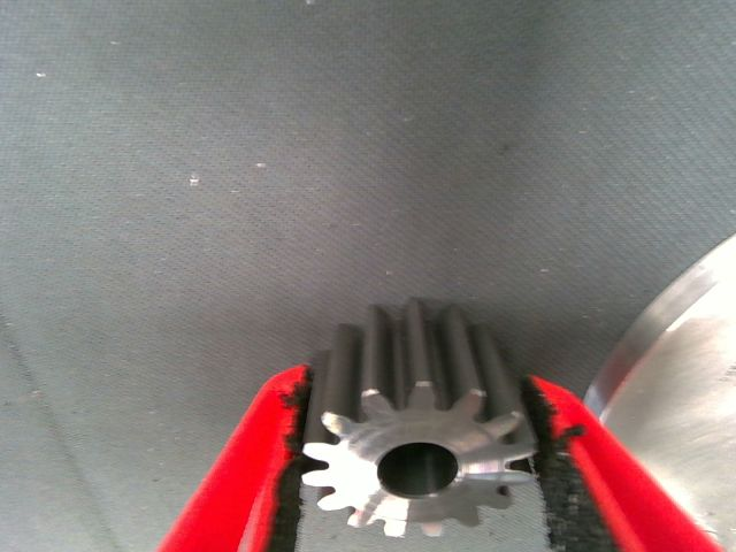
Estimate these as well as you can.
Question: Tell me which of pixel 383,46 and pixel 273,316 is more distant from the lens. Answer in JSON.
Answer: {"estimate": "pixel 273,316"}

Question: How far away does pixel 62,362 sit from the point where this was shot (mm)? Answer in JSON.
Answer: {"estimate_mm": 98}

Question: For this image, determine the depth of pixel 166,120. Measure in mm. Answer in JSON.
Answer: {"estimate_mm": 73}

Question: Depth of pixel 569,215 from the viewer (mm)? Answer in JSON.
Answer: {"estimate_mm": 81}

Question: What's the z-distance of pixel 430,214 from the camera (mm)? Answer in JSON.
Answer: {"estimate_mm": 81}

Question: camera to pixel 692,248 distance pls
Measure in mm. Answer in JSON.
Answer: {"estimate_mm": 84}

